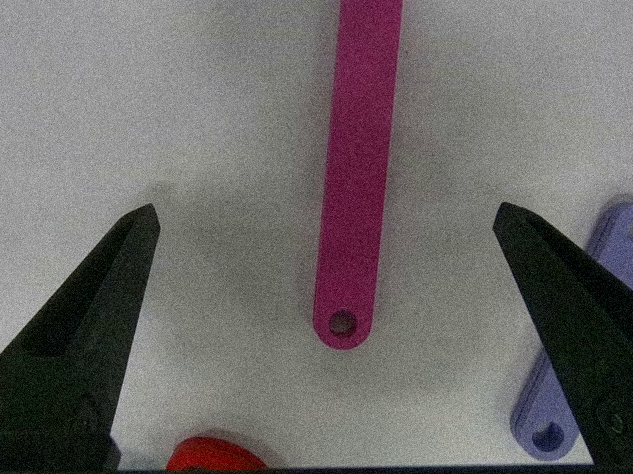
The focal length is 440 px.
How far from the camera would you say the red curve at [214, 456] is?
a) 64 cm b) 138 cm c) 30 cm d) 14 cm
d
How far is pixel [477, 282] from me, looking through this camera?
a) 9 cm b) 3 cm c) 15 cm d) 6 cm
c
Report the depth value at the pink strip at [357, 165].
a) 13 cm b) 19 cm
a
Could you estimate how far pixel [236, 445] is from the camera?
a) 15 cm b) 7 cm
a
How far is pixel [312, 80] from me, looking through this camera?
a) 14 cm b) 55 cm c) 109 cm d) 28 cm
a
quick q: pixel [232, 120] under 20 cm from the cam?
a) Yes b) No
a
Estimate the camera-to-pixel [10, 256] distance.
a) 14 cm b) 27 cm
a
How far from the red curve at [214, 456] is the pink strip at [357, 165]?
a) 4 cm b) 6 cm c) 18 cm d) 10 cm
d
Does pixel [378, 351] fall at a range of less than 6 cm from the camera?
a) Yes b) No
b
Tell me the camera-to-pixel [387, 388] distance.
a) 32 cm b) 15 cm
b
